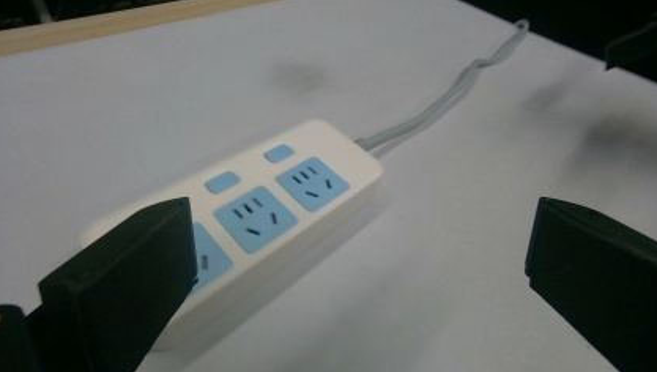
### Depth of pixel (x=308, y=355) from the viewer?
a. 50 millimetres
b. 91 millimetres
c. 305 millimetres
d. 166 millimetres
d

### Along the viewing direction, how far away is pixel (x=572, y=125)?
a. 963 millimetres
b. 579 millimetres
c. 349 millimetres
c

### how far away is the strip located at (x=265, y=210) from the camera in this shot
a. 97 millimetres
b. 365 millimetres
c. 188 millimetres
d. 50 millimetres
c

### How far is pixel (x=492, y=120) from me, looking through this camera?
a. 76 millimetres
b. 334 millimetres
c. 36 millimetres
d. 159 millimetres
b

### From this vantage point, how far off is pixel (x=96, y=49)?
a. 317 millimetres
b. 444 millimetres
a

